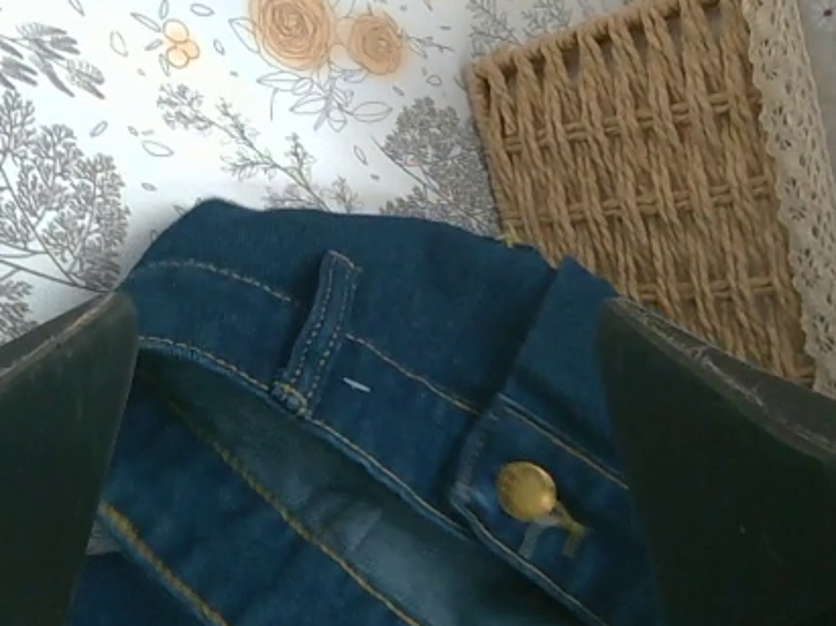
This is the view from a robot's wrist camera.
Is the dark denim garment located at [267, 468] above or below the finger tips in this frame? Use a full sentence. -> In the frame, the dark denim garment located at [267, 468] is below the finger tips.
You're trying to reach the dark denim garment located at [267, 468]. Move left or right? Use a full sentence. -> Relative to the gripper, the dark denim garment located at [267, 468] is on the left.
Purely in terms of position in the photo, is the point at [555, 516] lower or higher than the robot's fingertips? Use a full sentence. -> The point at [555, 516] is lower in the photo.
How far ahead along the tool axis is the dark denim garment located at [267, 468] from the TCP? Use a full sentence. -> Along the gripper's pointing direction, the dark denim garment located at [267, 468] lies ahead of the fingertips by 1.0 centimeters.
